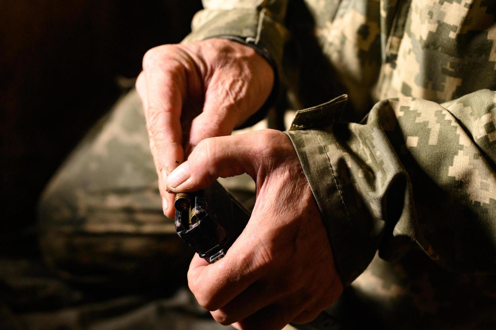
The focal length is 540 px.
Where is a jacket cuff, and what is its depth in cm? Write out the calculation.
Position in the image: (327, 183)
Opposite edges: (309, 108), (351, 281)
Span in pixels = √((351 - 309)² + (281 - 108)²) = 178 px
True span ≈ 12.8 cm
Depth = focal length · true span / span in pixels = 540 · 12.8 / 178 = 38.8 cm
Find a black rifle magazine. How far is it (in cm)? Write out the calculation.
Position in the image: (209, 221)
Opposite edges: (195, 193), (226, 251)
Span in pixels = √((226 - 195)² + (251 - 193)²) = 66 px
True span ≈ 4.7 cm
Depth = focal length · true span / span in pixels = 540 · 4.7 / 66 = 38.5 cm
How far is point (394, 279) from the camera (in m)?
0.467
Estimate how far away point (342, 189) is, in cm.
38.7
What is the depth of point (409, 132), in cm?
40.4
